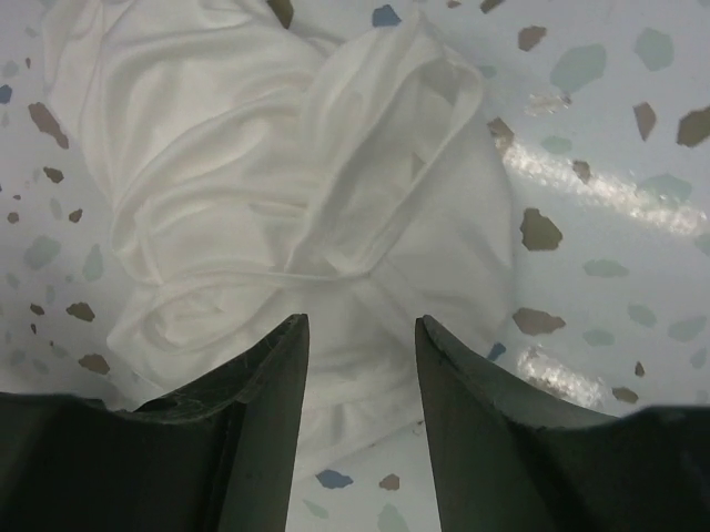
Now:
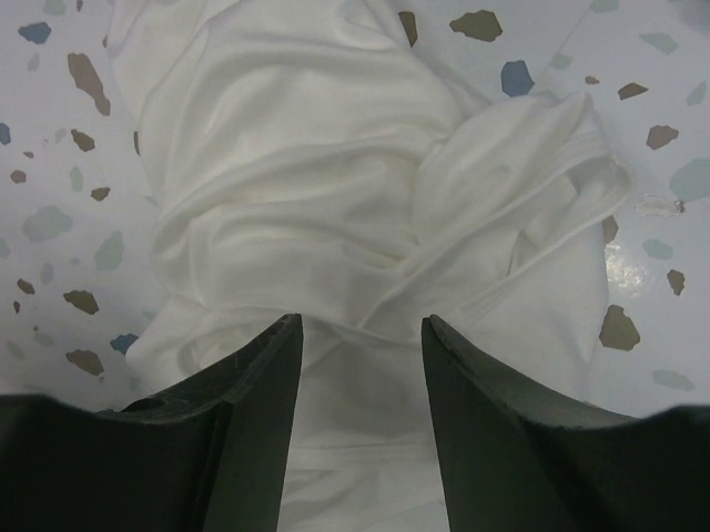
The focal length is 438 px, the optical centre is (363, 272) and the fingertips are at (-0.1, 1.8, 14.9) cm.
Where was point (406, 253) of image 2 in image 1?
[308, 198]
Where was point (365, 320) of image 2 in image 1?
[288, 265]
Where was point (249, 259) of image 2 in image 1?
[180, 233]
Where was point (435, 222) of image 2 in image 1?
[322, 162]
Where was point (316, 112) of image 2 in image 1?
[203, 92]
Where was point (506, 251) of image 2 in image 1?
[403, 175]
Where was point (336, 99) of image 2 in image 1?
[216, 76]
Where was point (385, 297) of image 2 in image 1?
[299, 241]
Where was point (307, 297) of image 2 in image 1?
[237, 256]
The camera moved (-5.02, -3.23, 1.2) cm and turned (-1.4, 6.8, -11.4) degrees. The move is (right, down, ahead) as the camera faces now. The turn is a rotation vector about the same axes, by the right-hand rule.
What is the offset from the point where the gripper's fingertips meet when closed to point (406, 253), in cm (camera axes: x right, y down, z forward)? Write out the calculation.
Match in image 1: (308, 198)
Lens distortion: small
Corrected for the turn = (308, 198) rotated by (1.4, -6.8, 11.4) degrees = (271, 170)
Disparity in x = 271 - 406 = -135 px
Pixels from centre = 271 - 363 = -92 px
Depth = (focal length * move right - pixels from centre * move ahead) / disparity = (438 * (-5.02) - (-92) * 1.2) / (-135) = (-2198.76 - (-110.4)) / (-135) = -2088.36 / (-135) = 15.5 cm
Right of the camera = (x - centre x) * depth / focal length = (406 - 363) * 15.5 / 438 = 1.5 cm
Down from the camera = (y - centre y) * depth / focal length = (253 - 272) * 15.5 / 438 = -0.7 cm
Offset = (right, down, depth) - fingertips = (1.5, -0.7, 15.5) - (-0.1, 1.8, 14.9) = (1.6, -2.5, 0.6) cm
Between the fingers? no
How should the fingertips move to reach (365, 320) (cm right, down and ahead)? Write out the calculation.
Match in image 1: (288, 265)
Lens distortion: small
Corrected for the turn = (288, 265) rotated by (1.4, -6.8, 11.4) degrees = (237, 234)
Disparity in x = 237 - 365 = -128 px
Pixels from centre = 237 - 363 = -126 px
Depth = (focal length * move right - pixels from centre * move ahead) / disparity = (438 * (-5.02) - (-126) * 1.2) / (-128) = (-2198.76 - (-151.2)) / (-128) = -2047.56 / (-128) = 16.0 cm
Right of the camera = (x - centre x) * depth / focal length = (365 - 363) * 16.0 / 438 = 0.1 cm
Down from the camera = (y - centre y) * depth / focal length = (320 - 272) * 16.0 / 438 = 1.8 cm
Offset = (right, down, depth) - fingertips = (0.1, 1.8, 16.0) - (-0.1, 1.8, 14.9) = (0.2, 0.0, 1.1) cm
Between the fingers? maybe
